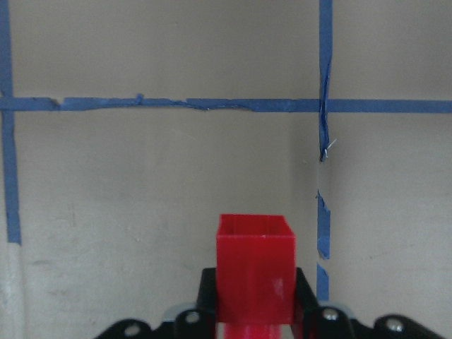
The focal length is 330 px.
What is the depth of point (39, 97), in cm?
24.2
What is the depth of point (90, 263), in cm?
25.3
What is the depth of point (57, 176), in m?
0.247
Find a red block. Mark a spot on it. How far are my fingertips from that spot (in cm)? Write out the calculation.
Where the fingertips would meet: at (251, 287), depth ≈ 16.0 cm
Red block: at (255, 244), depth ≈ 12.4 cm
Forward = object depth - fingertip depth = 12.4 - 16.0 = -3.6 cm
Right of the fingertips ≈ -0.1 cm
Down from the fingertips ≈ -2.9 cm
Distance = √(forward² + right² + down²) = √((-3.6)² + (-0.1)² + (-2.9)²) = 4.6 cm
